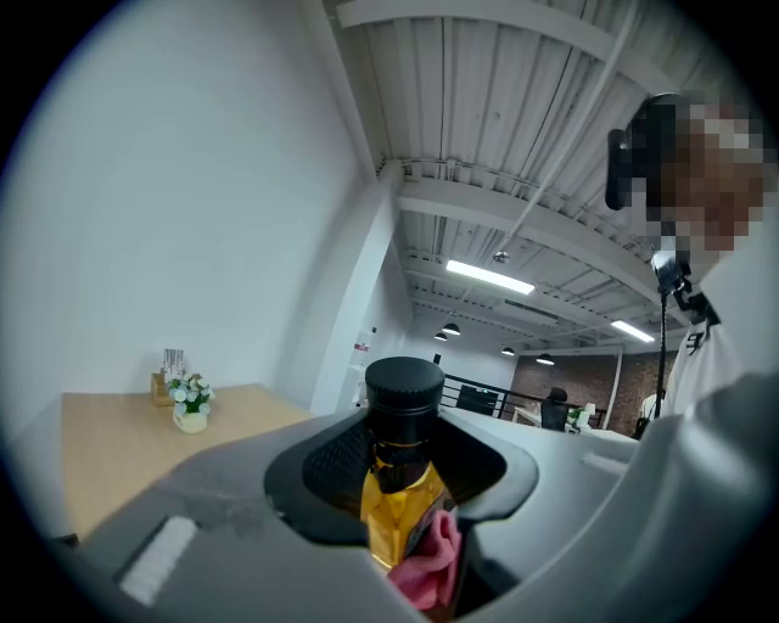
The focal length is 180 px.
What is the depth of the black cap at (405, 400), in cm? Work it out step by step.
Real size ~ 3.5 cm
Opposite edges: (369, 400), (440, 400)
Apparent size = 440 - 369 = 71 px
Distance from the camera = focal length * real size / apparent size = 180 * 3.5 / 71 = 8.9 cm
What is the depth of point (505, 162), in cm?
121.5
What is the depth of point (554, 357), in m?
4.235
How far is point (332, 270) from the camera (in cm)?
141.1
